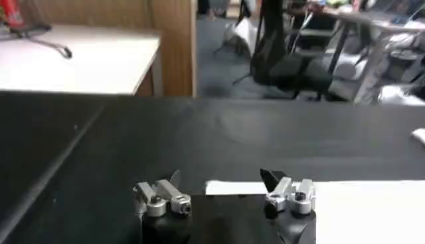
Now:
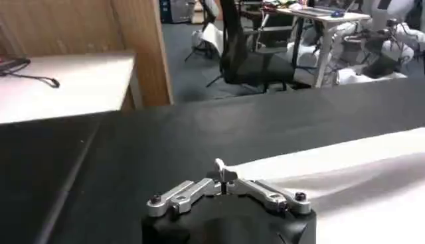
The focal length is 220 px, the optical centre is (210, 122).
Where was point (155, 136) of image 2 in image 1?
[168, 135]
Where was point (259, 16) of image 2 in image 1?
[301, 15]
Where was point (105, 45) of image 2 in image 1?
[134, 23]
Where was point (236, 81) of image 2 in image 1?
[266, 82]
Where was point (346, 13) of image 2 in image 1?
[408, 21]
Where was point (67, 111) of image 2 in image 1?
[73, 86]
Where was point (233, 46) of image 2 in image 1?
[269, 43]
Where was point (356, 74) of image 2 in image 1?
[404, 94]
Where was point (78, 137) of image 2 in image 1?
[75, 120]
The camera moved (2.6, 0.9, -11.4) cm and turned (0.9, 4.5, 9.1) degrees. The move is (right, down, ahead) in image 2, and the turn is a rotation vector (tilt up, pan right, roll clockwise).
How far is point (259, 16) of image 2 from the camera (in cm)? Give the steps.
Match in image 1: (301, 15)
Lens distortion: small
With the camera's turn undone = (301, 15) rotated by (-0.9, -4.5, -9.1) degrees = (264, 11)
Parallax in x = 264 - 259 = 5 px, too small to triangulate
Depth ≈ 208.5 cm
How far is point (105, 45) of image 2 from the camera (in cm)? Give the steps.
Match in image 1: (134, 23)
Lens distortion: small
With the camera's turn undone = (134, 23) rotated by (-0.9, -4.5, -9.1) degrees = (100, 39)
Parallax in y = 39 - 45 = -6 px, too small to triangulate
Depth ≈ 116.9 cm
